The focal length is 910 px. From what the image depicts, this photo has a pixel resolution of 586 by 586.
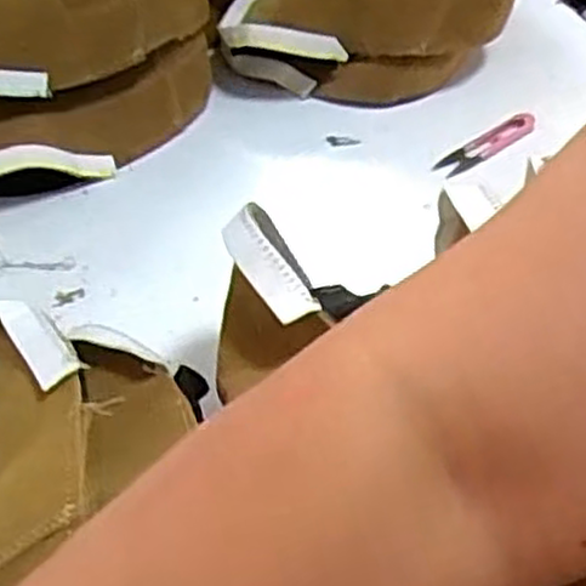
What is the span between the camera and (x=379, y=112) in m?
0.766

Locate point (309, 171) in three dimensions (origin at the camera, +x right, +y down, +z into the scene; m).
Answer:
(0.014, -0.098, 0.735)

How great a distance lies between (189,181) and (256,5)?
19.0cm

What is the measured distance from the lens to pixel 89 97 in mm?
701

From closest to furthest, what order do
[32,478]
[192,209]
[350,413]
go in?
[350,413] → [32,478] → [192,209]

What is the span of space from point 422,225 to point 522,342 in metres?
0.460

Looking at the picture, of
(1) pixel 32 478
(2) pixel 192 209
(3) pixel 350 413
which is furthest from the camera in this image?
(2) pixel 192 209

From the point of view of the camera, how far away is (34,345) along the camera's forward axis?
415mm

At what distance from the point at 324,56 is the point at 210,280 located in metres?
0.259

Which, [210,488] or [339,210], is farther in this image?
[339,210]

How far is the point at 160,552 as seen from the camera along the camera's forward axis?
234mm

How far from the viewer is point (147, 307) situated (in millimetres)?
594

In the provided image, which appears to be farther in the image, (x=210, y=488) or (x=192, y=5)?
(x=192, y=5)

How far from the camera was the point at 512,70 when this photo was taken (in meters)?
0.808

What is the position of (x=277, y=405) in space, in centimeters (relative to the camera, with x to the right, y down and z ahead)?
(-0.4, 2.9, 23.5)

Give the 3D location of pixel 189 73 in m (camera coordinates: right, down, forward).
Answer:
(-0.087, -0.186, 0.761)

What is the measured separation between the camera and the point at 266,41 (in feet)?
2.470

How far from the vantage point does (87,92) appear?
69.8cm

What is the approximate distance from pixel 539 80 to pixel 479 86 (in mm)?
61

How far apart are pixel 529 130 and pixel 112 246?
1.131ft

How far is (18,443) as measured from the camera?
372 millimetres

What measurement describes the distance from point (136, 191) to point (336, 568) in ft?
1.669
